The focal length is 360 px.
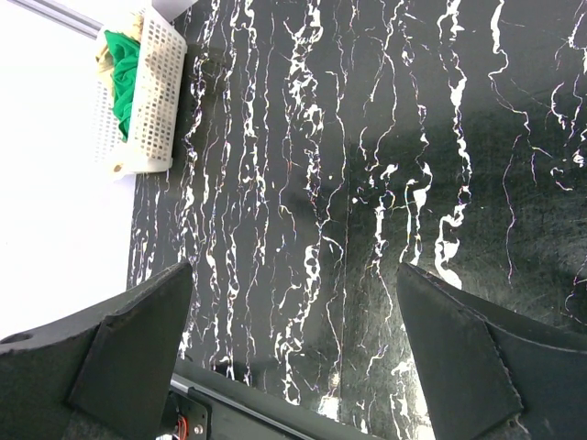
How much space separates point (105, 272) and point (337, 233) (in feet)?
2.077

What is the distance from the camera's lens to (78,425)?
0.074 m

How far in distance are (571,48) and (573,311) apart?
217mm

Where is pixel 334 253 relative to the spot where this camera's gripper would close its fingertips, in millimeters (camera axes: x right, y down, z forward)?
(47, 16, 288)

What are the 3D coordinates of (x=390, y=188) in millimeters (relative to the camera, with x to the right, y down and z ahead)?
(103, -39, 397)

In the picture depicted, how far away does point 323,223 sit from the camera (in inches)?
17.82

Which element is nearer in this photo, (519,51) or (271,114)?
(519,51)

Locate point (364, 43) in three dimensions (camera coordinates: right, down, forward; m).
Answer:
(0.083, -0.222, 0.440)

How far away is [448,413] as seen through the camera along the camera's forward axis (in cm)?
10.0

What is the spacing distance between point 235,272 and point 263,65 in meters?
0.329

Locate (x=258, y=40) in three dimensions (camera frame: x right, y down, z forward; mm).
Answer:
(-63, -298, 581)

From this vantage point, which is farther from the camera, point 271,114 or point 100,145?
point 100,145

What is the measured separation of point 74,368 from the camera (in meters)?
0.072

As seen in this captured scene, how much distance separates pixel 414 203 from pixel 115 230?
2.370 feet

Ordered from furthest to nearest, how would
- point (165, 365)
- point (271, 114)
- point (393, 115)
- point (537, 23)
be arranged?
point (271, 114) > point (393, 115) > point (537, 23) > point (165, 365)

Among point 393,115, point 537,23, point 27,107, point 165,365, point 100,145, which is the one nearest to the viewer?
point 165,365

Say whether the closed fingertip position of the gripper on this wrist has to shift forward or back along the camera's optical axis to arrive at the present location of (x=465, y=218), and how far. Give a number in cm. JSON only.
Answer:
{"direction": "forward", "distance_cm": 19.1}

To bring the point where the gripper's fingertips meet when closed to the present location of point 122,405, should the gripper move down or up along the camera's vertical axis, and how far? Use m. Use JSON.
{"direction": "down", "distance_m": 0.027}

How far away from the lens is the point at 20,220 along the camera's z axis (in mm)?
709

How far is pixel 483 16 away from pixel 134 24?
0.608m

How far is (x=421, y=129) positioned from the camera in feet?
1.244

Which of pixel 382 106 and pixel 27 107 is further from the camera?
pixel 27 107

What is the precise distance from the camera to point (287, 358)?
1.540 feet

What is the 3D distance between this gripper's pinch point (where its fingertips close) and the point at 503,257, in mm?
248

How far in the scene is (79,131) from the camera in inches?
31.15

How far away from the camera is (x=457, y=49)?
0.362m

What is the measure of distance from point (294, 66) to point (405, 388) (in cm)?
43.9
